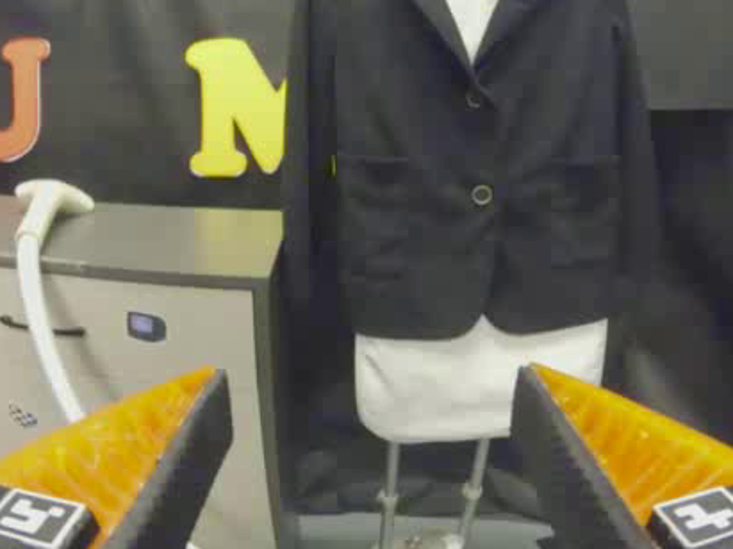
Operator: Is the gap between the camera and the white mannequin torso at (478, 376) smaller than 0.3 m? Write 1 for yes and 0 for no.
Robot: 0
Operator: how far the grey cabinet at (98, 337) from the black jacket at (468, 123)
Round it.
Robot: approx. 0.50 m
Operator: Give the depth of point (90, 357) relative to the camera. Round it.
Robot: approx. 0.60 m
Operator: So how far away from us is point (56, 305) in this picture? Round it.
Robot: approx. 0.57 m
Operator: Estimate the true distance between point (485, 25) and the white mannequin torso at (478, 376). Round it.
Robot: approx. 0.49 m
Operator: Tell me the distance between point (56, 305) and point (525, 141). Round it.
Robot: approx. 0.57 m
Operator: Give me the depth of point (286, 139). Round it.
Robot: approx. 0.67 m
